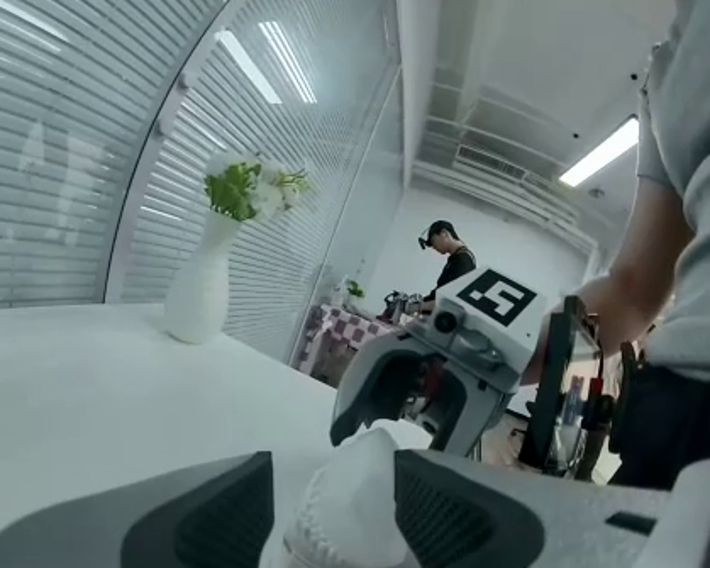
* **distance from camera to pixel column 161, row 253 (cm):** 45
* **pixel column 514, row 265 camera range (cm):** 346
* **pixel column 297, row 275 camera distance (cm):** 115
